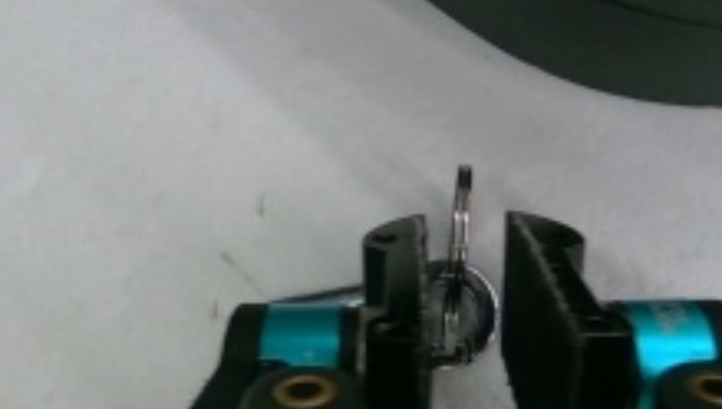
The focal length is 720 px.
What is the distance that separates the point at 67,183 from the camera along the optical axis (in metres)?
0.15

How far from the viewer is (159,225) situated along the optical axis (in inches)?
5.52

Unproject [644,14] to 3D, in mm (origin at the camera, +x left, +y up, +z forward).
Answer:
(-42, 28, 105)

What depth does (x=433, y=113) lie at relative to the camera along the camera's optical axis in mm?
137

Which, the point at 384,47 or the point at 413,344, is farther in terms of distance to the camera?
the point at 384,47

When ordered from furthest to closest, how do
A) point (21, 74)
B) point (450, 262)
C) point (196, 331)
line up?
point (21, 74) > point (196, 331) > point (450, 262)

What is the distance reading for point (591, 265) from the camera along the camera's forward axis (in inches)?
4.92

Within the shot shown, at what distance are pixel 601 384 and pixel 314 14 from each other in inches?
3.87

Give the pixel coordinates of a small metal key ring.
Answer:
(463, 298)

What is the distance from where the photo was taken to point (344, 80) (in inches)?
5.58

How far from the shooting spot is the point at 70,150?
14.7 cm

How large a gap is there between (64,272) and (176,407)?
3.5cm

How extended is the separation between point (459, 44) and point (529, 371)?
7.3 centimetres

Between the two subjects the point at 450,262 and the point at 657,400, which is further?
the point at 450,262

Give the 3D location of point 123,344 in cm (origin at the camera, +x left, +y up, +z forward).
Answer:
(4.4, -2.6, 13.5)

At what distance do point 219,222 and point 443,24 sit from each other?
58mm

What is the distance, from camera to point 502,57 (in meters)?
0.14

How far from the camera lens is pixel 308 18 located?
0.15 m

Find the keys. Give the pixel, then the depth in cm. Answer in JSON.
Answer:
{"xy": [466, 242], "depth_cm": 11.8}
